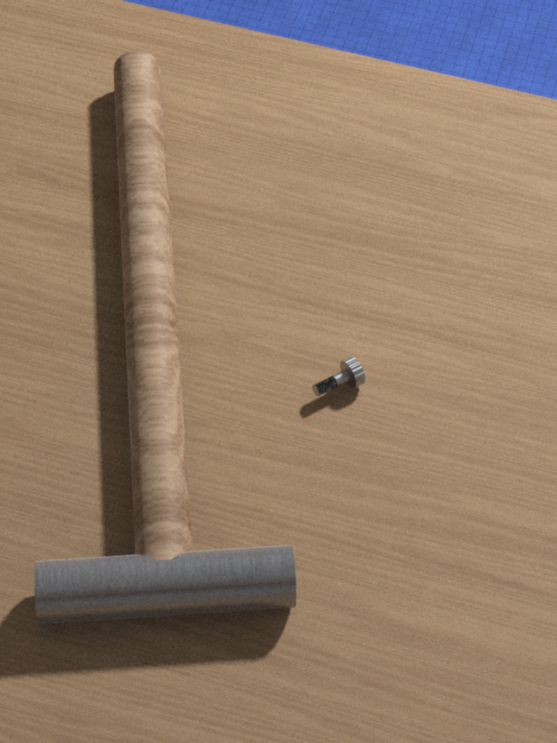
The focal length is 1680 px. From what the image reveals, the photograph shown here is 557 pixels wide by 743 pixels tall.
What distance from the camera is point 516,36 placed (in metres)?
2.27

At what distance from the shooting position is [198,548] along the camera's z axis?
74.8 cm

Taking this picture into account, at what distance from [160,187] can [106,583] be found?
226 millimetres

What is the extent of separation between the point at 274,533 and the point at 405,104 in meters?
0.28

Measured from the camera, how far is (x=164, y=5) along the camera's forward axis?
2.29m

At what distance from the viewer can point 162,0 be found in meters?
2.29

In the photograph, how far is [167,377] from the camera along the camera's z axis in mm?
773

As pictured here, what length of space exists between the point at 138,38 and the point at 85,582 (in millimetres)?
356

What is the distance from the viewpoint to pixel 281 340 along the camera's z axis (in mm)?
817

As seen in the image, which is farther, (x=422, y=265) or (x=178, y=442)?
(x=422, y=265)

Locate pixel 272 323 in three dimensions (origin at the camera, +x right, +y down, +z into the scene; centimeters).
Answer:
(-0.3, -2.3, 82.2)

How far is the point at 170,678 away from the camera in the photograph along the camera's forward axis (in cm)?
71.2

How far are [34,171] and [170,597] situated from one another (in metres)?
0.27

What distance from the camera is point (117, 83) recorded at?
887 millimetres

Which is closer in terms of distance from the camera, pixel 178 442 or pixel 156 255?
pixel 178 442

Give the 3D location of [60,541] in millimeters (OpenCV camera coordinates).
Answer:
(-97, 76, 748)

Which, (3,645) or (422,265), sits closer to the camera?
(3,645)

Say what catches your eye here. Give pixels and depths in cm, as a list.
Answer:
- bolt (346,375): 79.4 cm
